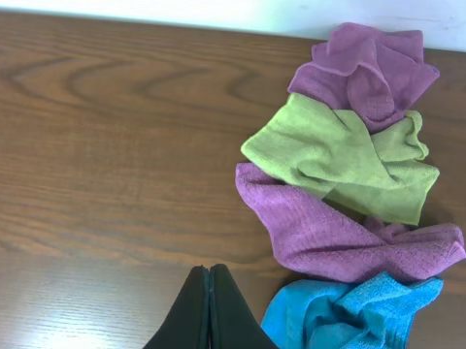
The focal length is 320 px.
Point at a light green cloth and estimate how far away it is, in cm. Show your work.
Location: (315, 148)
Opposite edges: (271, 119), (435, 179)
Size in pixels = √((435 − 271)² + (179 − 119)²) = 175 px
Actual size ≈ 23.3 cm
Depth = focal length × actual size ÷ size in pixels = 320 × 23.3 ÷ 175 = 42.6 cm
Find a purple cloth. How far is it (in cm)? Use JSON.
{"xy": [334, 248], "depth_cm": 38.2}
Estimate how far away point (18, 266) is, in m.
0.42
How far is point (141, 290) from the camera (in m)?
0.41
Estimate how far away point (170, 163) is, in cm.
44.3
